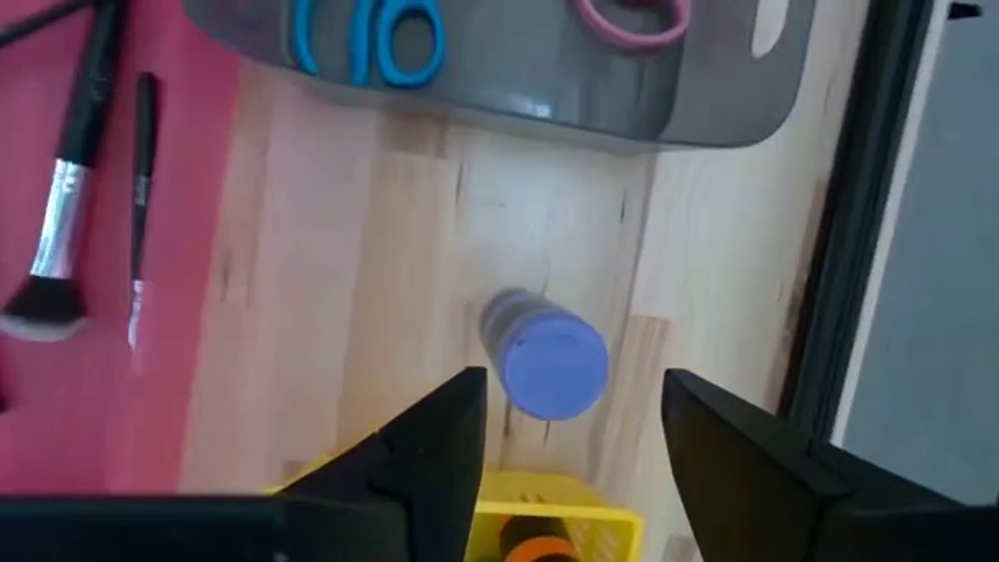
fingertips—the yellow basket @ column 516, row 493 distance? Answer in centimetres. Roughly is fine. Answer: 14cm
